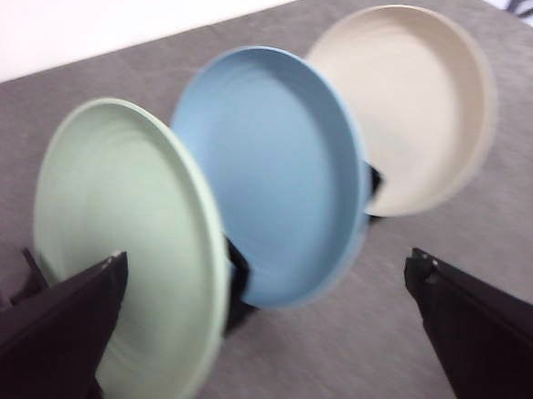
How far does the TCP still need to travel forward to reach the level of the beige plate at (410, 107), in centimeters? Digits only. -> 31.1
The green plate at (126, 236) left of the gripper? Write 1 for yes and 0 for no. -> 1
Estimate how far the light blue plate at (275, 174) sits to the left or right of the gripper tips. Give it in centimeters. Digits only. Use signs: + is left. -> -0.4
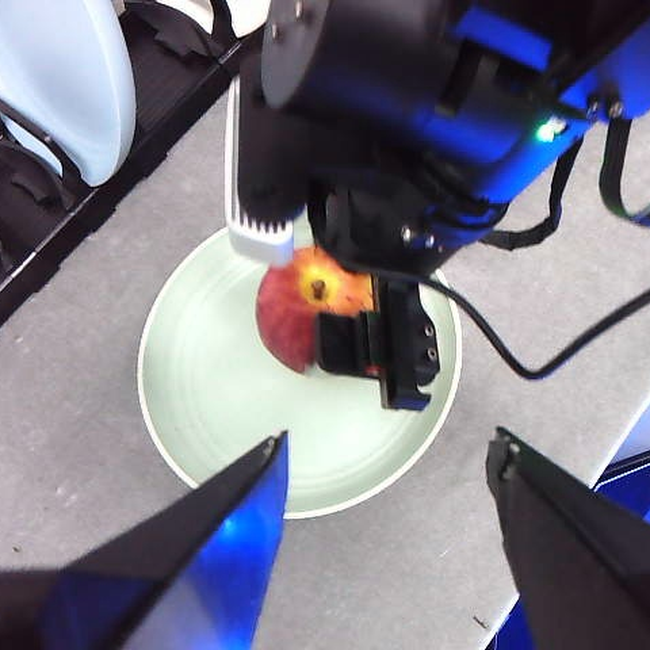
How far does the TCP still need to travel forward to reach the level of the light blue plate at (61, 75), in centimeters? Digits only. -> 34.9
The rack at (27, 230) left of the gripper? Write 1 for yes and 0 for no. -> 1
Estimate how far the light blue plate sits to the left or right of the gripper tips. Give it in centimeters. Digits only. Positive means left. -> 22.5
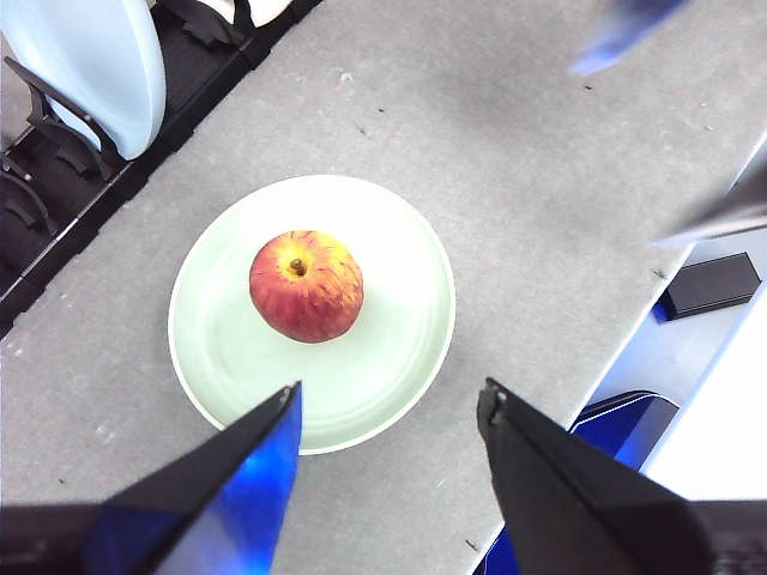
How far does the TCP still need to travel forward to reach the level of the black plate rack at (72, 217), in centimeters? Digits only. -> 31.7
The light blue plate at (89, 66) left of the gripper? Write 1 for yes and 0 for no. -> 1
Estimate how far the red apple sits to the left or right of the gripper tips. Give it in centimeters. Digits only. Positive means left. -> 4.9
